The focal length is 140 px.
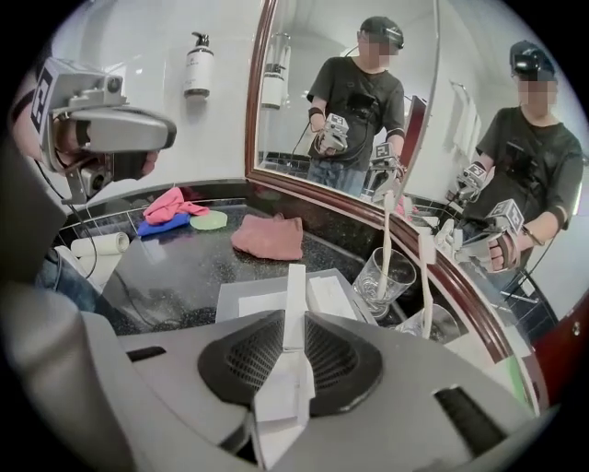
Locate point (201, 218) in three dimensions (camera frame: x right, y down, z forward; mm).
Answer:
(-283, -62, 362)

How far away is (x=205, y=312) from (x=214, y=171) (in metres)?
0.373

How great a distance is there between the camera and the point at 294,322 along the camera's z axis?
10.7 cm

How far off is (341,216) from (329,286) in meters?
0.168

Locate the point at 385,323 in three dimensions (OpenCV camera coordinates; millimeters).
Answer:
(156, 147, 196)

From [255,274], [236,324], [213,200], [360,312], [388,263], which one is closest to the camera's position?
[236,324]

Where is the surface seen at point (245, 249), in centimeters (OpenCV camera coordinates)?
(-10.5, 2.1, 27.4)

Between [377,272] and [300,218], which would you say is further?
[300,218]

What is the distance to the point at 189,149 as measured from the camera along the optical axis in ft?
0.940

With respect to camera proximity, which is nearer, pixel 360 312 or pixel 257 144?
pixel 360 312

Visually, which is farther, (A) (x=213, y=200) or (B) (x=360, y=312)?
(A) (x=213, y=200)

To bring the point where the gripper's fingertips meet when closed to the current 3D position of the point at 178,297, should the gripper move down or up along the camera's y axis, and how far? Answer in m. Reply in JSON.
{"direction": "down", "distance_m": 0.047}

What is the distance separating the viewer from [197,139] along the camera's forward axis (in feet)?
0.909

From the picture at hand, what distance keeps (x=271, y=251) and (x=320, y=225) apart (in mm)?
135

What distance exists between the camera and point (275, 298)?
0.167 metres

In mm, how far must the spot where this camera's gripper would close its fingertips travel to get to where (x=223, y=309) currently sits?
100

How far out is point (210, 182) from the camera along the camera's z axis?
0.361 meters

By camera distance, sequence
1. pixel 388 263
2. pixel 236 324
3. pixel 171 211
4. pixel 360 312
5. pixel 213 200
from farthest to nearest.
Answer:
pixel 213 200, pixel 171 211, pixel 388 263, pixel 360 312, pixel 236 324

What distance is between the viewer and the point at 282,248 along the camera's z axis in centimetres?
29.2

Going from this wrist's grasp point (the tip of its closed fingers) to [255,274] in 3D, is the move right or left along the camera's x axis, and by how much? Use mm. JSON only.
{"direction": "left", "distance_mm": 70}

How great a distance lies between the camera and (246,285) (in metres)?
0.190

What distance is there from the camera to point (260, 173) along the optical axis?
35.3 cm

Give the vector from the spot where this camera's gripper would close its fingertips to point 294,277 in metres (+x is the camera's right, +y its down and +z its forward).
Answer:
(0.005, -0.016, 0.023)

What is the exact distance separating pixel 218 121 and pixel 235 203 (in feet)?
0.818

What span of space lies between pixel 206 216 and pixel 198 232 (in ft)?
0.261

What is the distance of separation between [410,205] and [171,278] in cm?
47.9

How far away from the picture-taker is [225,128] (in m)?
0.283
